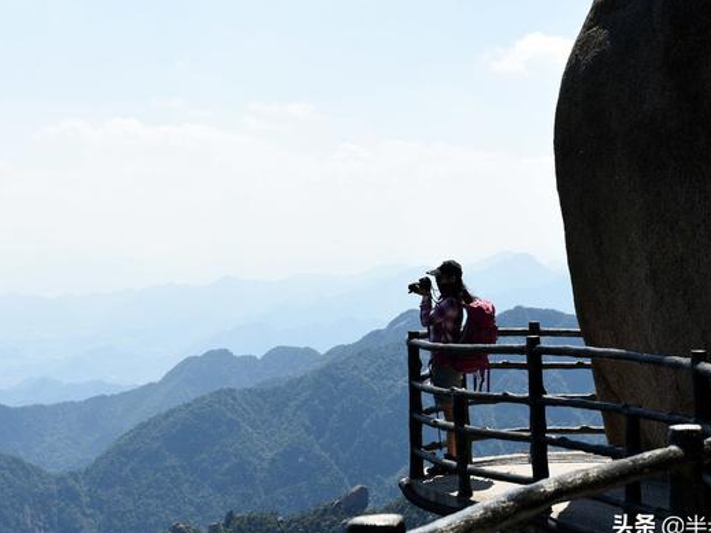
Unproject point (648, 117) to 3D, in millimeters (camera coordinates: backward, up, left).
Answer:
(-10874, 1576, -3096)

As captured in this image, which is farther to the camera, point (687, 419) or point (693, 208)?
point (693, 208)

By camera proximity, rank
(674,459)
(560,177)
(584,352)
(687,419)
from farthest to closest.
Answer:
(560,177)
(584,352)
(687,419)
(674,459)

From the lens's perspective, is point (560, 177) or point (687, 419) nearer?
point (687, 419)

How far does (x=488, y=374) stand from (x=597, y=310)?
1517 millimetres

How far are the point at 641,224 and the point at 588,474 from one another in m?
7.04

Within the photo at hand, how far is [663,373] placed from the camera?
10.9m

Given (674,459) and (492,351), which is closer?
(674,459)

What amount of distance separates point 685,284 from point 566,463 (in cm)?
359

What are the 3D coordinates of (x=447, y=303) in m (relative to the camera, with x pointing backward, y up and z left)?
(-11.85, -0.42, -1.06)

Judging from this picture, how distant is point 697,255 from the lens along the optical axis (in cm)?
1008

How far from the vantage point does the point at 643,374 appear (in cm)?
1142

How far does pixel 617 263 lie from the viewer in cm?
1161

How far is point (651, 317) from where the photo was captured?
10894mm

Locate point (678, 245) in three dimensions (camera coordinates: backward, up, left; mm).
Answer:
(-10356, 206, -3248)

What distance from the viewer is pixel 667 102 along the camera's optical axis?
10631 millimetres

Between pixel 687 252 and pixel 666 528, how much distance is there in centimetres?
542

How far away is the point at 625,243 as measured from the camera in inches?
447

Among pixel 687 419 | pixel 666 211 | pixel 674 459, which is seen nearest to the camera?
pixel 674 459

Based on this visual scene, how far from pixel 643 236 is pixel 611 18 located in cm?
315

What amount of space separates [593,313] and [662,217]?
214 cm

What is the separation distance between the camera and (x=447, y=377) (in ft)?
39.3

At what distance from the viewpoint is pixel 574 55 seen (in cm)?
1300
